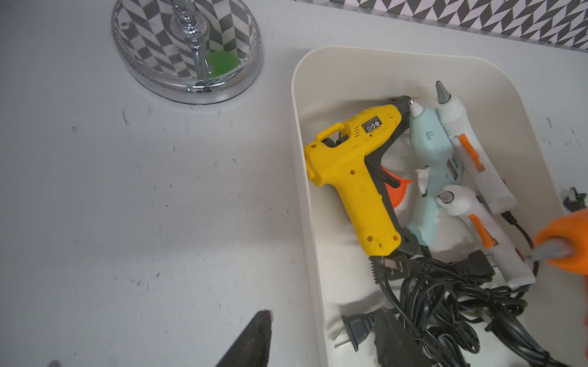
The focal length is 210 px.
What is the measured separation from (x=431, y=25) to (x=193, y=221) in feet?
1.638

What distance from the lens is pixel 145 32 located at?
0.761 ft

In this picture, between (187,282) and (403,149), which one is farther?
(403,149)

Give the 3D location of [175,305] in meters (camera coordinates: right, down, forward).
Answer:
(-0.104, 0.100, 0.185)

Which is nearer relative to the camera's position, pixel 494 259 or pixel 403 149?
pixel 494 259

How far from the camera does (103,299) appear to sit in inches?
7.02

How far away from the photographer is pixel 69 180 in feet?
0.654

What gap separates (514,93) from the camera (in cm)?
23.0

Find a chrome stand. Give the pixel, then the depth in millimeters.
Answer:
(187,54), 234 millimeters

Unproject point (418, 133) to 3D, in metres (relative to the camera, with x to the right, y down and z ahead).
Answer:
(0.136, -0.051, 0.222)

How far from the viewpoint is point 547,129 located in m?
0.353

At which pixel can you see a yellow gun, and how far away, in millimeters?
(352, 163), 194 millimeters

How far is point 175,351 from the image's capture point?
0.176 metres

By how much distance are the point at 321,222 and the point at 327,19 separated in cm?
29.6

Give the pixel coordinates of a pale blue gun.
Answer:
[429,147]

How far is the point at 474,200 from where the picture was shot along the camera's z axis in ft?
0.655

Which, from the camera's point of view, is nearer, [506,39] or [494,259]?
[494,259]

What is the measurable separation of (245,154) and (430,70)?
0.226 metres

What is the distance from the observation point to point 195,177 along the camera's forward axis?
0.218 m

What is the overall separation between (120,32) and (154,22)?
3.4 centimetres
